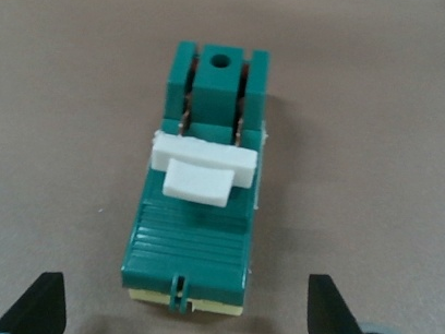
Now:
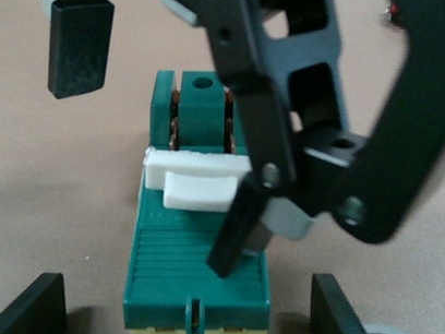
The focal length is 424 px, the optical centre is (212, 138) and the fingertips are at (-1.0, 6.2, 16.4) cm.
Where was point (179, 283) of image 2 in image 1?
[169, 260]
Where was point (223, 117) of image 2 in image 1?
[234, 99]
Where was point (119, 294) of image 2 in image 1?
[122, 252]
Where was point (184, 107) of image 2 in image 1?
[198, 87]
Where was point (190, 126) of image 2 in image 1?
[202, 105]
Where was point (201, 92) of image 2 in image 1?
[217, 71]
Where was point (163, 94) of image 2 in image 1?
[180, 69]
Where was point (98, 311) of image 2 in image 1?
[105, 261]
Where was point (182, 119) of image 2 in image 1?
[195, 98]
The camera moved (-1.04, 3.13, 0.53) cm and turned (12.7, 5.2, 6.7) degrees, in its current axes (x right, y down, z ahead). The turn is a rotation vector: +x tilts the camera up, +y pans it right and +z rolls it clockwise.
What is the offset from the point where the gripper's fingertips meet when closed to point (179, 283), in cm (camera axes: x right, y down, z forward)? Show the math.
Same point in image 1: (169, 260)
Lens distortion: small
With the camera's turn undone = (169, 260) rotated by (-12.7, -5.2, -6.7) degrees = (146, 380)
Shift in y = 380 − 283 = 97 px
Pixels from centre = 380 − 138 = 242 px
Depth = (focal length × move down − pixels from centre × move ahead) / shift = (424 × 3.13 − 242 × 0.53) / 97 = (1327.12 − 128.26) / 97 = 1198.86 / 97 = 12.4 cm
Right of the camera = (x − centre x) × depth / focal length = (179 − 212) × 12.4 / 424 = -1.0 cm
Down from the camera = (y − centre y) × depth / focal length = (283 − 138) × 12.4 / 424 = 4.2 cm
From the fingertips = (right, down, depth) − fingertips = (-1.0, 4.2, 12.4) − (-1.0, 6.2, 16.4) = (0.0, -2.0, -4.0) cm
If I closed now, would that point be between the fingertips? no
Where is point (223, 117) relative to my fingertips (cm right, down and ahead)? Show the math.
Same point in image 1: (234, 99)
Lens distortion: small
With the camera's turn undone = (234, 99) rotated by (-12.7, -5.2, -6.7) degrees = (196, 193)
Shift in y = 193 − 117 = 76 px
Pixels from centre = 193 − 138 = 55 px
Depth = (focal length × move down − pixels from centre × move ahead) / shift = (424 × 3.13 − 55 × 0.53) / 76 = (1327.12 − 29.15) / 76 = 1297.97 / 76 = 17.1 cm
Right of the camera = (x − centre x) × depth / focal length = (223 − 212) × 17.1 / 424 = 0.4 cm
Down from the camera = (y − centre y) × depth / focal length = (117 − 138) × 17.1 / 424 = -0.8 cm
From the fingertips = (right, down, depth) − fingertips = (0.4, -0.8, 17.1) − (-1.0, 6.2, 16.4) = (1.4, -7.0, 0.7) cm
If I closed now, would that point be between the fingertips? no
